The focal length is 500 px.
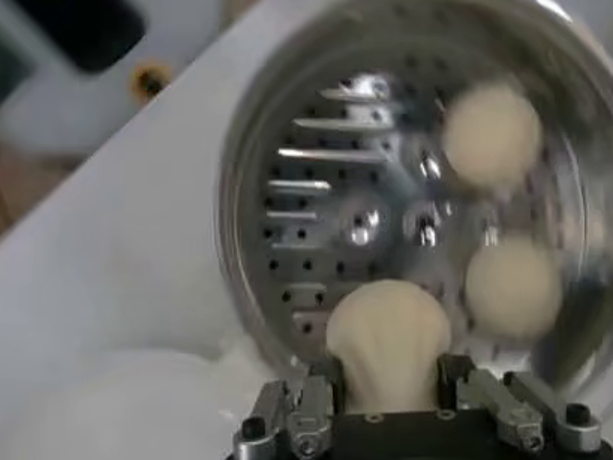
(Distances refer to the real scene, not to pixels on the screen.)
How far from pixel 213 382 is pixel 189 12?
2.546ft

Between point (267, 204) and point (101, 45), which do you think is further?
point (101, 45)

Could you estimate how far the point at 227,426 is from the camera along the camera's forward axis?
0.50m

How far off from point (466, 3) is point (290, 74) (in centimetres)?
12.4

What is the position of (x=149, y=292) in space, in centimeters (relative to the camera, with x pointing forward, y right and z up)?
(50.1, -15.2, -6.2)

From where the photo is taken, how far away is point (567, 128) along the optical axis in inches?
14.28

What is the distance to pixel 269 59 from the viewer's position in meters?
0.31

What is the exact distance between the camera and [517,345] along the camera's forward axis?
35.0 cm

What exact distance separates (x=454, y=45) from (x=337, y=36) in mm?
91

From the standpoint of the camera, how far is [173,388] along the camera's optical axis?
19.49 inches

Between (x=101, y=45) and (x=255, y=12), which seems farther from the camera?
(x=101, y=45)

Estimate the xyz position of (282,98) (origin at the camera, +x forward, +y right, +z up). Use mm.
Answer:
(348, -15, 90)

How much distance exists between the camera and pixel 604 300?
12.82 inches

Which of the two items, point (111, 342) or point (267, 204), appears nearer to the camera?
point (267, 204)

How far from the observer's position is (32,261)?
1.616ft

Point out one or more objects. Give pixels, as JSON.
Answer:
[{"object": "steamed baozi", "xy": [388, 330]}]

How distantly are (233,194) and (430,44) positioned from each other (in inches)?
7.24

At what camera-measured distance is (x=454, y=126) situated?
0.36 meters
